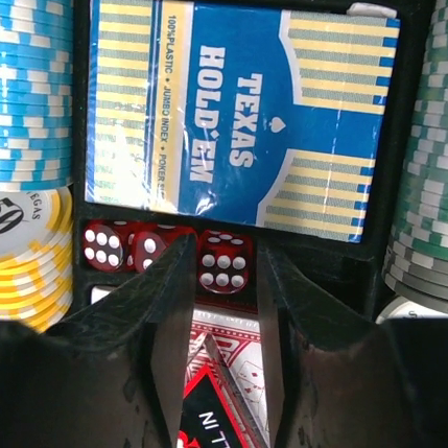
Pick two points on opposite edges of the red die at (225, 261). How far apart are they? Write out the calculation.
Actual size ≈ 2.0 cm
Edges: (224, 294), (226, 233)
Size in the image = √((226 − 224)² + (294 − 233)²) = 61 px
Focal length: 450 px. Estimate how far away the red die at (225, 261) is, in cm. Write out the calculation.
Depth = focal length × actual size ÷ size in the image = 450 × 2.0 ÷ 61 = 14.8 cm
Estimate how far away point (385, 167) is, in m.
0.133
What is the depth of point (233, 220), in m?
0.143
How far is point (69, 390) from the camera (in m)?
0.047
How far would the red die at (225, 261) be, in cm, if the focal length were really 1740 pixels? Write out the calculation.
Depth = focal length × actual size ÷ size in the image = 1740 × 2.0 ÷ 61 = 57.0 cm
